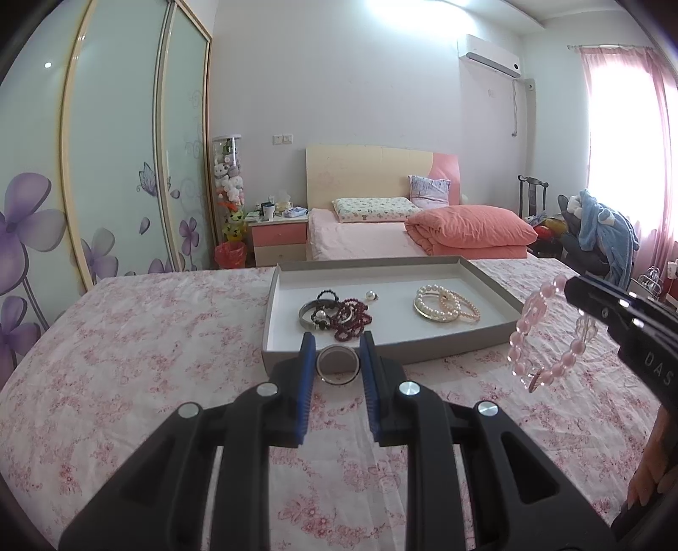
Input: If I'm looking through this camera, how far away is the pink floral sheet at [148, 339]? No need to be exact.
Output: 27cm
Input: How much deeper does the pearl earring at [372, 295] sit in the image than point [331, 395]? No need to be exact.
Output: 14cm
Input: Depth to point [335, 151], please. No need to be exact.
Output: 204cm
Input: What is the depth value of point [207, 125]? No need to be exact.
Output: 178cm
Input: At what distance from the camera does point [430, 148] appear? No need to be exact.
Output: 218cm
Input: In this photo, does point [559, 265] lie less than 100cm from the point the shot was taken from?
Output: yes
Input: Depth to point [534, 189], please. No need to be exact.
Output: 199cm
Input: What is the direct line distance between the pink floral sheet at [148, 339] and the pearl earring at [372, 295]? No need to be exact.
Output: 31cm
